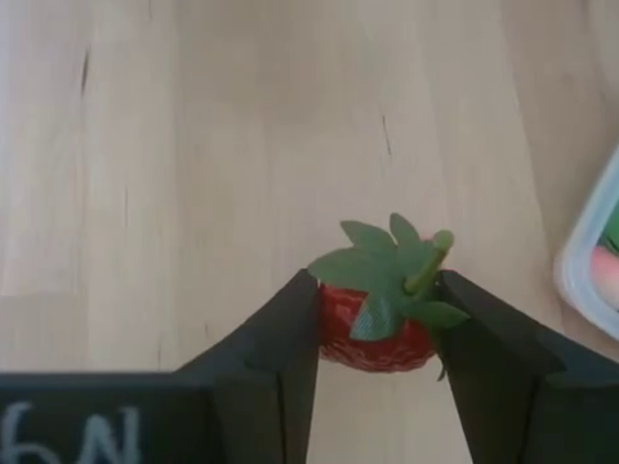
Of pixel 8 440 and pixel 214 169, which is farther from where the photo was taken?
pixel 214 169

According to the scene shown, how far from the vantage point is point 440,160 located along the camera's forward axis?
0.223 metres

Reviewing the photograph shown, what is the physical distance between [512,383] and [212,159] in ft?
0.648

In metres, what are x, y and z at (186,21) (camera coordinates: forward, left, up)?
(0.250, 0.072, 0.124)

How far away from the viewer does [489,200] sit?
0.711 ft

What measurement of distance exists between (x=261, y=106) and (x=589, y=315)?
18.8cm

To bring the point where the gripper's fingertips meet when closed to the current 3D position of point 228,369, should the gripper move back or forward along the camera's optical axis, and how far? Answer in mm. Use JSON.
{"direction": "back", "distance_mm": 48}

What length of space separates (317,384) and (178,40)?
0.680 ft

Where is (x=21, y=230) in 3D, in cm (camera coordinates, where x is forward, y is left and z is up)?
(23.0, 15.2, 0.1)

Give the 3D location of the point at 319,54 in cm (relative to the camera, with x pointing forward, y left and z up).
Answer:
(24.0, -0.6, 10.2)

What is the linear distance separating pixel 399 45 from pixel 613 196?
140 mm

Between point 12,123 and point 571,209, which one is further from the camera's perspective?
point 12,123

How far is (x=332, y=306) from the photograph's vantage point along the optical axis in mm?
97

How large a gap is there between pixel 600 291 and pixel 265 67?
20.4 cm

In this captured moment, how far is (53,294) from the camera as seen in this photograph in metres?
0.222

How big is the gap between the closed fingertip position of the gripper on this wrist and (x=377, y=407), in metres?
0.114

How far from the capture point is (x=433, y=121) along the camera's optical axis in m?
0.228

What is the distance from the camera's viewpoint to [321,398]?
0.203m

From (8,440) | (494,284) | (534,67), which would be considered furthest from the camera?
(534,67)

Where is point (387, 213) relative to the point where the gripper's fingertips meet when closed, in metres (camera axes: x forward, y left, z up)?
(0.110, -0.024, 0.028)

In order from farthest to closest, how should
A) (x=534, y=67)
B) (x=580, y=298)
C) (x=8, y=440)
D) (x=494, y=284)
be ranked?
(x=534, y=67) > (x=494, y=284) > (x=580, y=298) > (x=8, y=440)

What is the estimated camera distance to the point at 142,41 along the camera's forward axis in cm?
24.9

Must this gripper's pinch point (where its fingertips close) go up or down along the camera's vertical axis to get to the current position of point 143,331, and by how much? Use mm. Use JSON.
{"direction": "down", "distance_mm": 32}

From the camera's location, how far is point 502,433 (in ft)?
0.225

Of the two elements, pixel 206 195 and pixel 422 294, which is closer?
pixel 422 294

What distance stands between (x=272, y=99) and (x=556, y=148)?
159 millimetres

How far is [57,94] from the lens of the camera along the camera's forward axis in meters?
0.246
